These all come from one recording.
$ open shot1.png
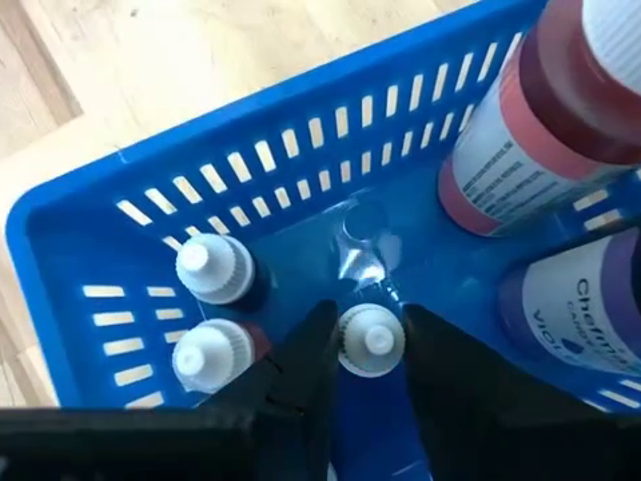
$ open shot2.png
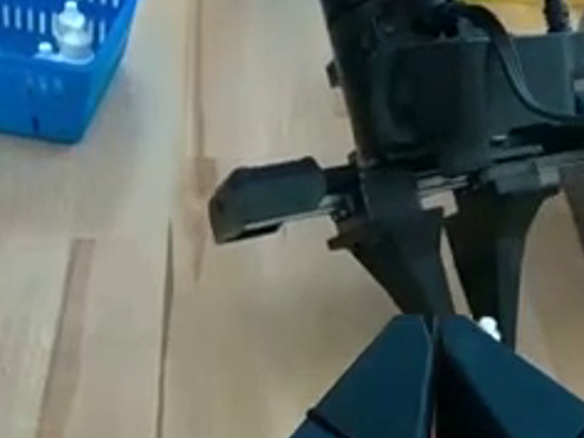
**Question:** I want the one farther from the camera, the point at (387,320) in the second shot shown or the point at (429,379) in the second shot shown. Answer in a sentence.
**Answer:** Of the point at (387,320) in the second shot shown and the point at (429,379) in the second shot shown, the more remote from the camera is the point at (387,320) in the second shot shown.

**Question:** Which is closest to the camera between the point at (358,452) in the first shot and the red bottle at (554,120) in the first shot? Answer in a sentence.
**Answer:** Looking at the point at (358,452) in the first shot and the red bottle at (554,120) in the first shot, the camera sits closer to the red bottle at (554,120) in the first shot.

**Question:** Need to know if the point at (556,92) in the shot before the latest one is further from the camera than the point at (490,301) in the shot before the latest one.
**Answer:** No.

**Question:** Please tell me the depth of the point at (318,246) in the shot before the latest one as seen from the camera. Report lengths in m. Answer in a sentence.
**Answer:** Seen from the camera, the point at (318,246) in the shot before the latest one lies at a depth of 0.144 metres.

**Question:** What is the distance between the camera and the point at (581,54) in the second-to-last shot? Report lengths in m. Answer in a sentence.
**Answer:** The point at (581,54) in the second-to-last shot is at a depth of 0.066 metres.

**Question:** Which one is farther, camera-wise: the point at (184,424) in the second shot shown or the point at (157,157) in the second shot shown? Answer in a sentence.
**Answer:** Looking at the point at (184,424) in the second shot shown and the point at (157,157) in the second shot shown, the one further back is the point at (157,157) in the second shot shown.

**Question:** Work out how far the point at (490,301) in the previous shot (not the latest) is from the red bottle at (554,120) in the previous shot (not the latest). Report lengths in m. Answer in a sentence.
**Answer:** Taking depth into account, the point at (490,301) in the previous shot (not the latest) and the red bottle at (554,120) in the previous shot (not the latest) are 0.077 metres apart.

